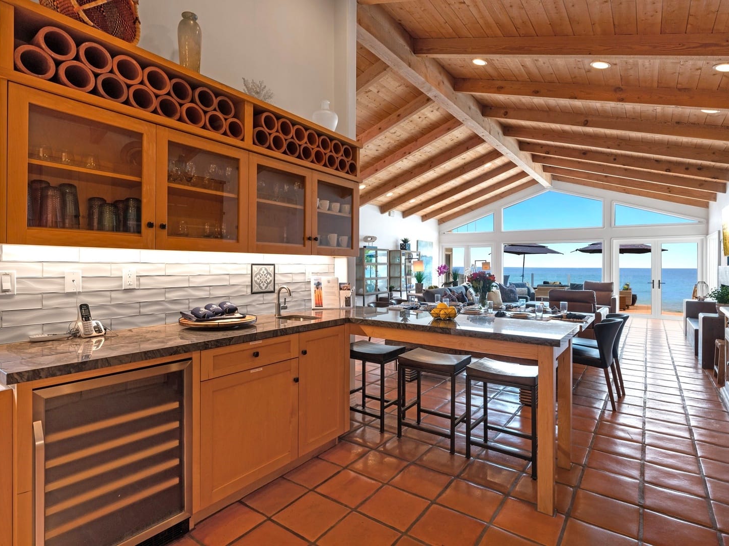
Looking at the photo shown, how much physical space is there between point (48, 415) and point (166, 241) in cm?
92

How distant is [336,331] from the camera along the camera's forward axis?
8.70 feet

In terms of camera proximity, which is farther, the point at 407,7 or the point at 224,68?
the point at 407,7

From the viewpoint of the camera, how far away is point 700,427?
10.2 feet

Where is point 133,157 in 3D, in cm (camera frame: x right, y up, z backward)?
(-110, 55, -188)

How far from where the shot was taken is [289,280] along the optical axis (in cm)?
315

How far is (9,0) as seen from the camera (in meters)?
1.49

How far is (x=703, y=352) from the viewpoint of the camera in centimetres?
492

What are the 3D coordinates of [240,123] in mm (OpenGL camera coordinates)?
(-743, 896, -2362)

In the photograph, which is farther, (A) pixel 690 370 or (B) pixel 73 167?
(A) pixel 690 370

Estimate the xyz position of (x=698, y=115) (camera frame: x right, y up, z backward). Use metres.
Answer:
(3.75, 1.77, -4.55)

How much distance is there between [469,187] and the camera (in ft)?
33.5

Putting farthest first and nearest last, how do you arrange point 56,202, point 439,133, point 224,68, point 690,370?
1. point 439,133
2. point 690,370
3. point 224,68
4. point 56,202

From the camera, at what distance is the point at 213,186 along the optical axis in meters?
2.25

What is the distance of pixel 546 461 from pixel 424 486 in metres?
0.67

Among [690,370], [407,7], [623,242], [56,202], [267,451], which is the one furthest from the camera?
[623,242]

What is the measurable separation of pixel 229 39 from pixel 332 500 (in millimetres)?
2971

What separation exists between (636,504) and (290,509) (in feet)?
5.92

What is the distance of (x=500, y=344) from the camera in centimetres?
217

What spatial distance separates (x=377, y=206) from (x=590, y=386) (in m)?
6.80

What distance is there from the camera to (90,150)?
69.2 inches

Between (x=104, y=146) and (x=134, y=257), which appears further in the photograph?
(x=134, y=257)

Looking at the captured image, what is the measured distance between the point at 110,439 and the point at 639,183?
10259mm
